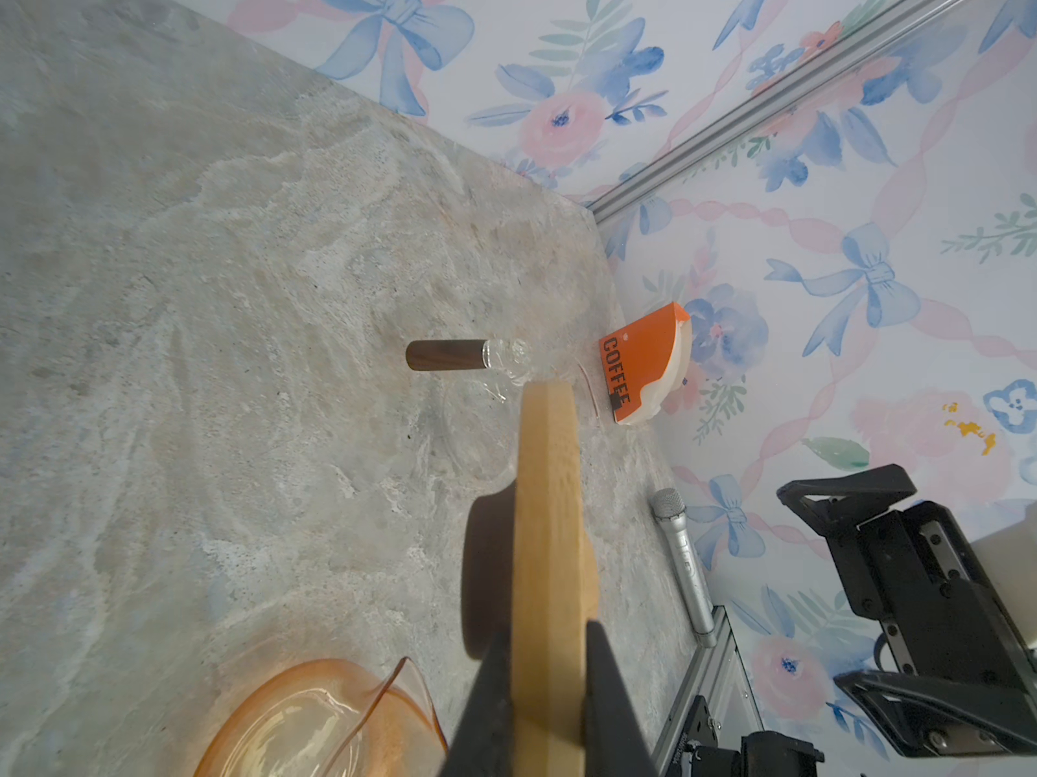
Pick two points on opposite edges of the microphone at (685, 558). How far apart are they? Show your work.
Physical span ≈ 23.6 cm
Edges: (661, 489), (715, 643)
Span in the image = √((715 − 661)² + (643 − 489)²) = 163 px
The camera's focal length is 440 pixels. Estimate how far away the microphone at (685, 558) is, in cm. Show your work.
Distance = focal length × physical span ÷ span in the image = 440 × 23.6 ÷ 163 = 63.7 cm
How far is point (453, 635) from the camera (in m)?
0.333
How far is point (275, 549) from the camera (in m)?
0.254
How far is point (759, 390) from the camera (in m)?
0.732
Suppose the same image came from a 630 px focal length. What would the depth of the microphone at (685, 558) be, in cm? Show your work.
Distance = focal length × physical span ÷ span in the image = 630 × 23.6 ÷ 163 = 91.2 cm
